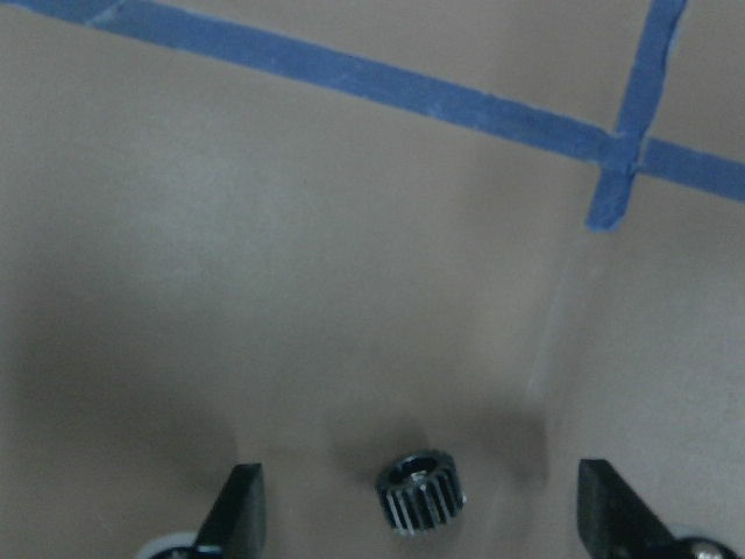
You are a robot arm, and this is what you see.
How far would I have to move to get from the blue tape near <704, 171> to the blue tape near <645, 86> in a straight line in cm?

approx 3 centimeters

